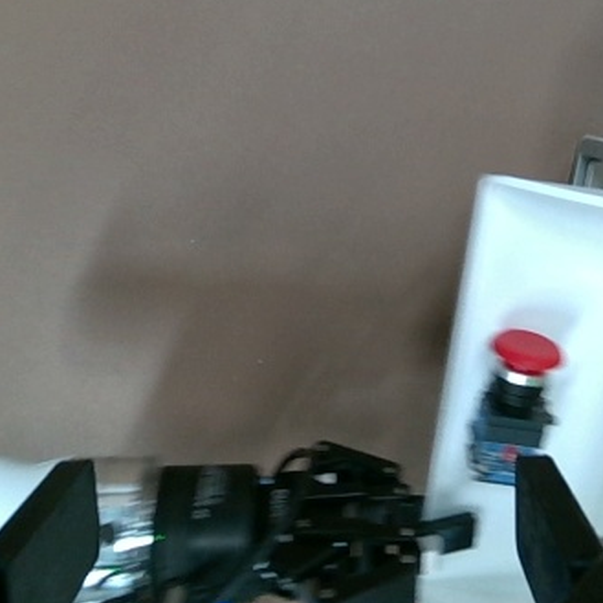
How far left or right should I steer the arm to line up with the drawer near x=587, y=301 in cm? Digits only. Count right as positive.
13.6
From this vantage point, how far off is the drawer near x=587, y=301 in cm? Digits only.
37.0
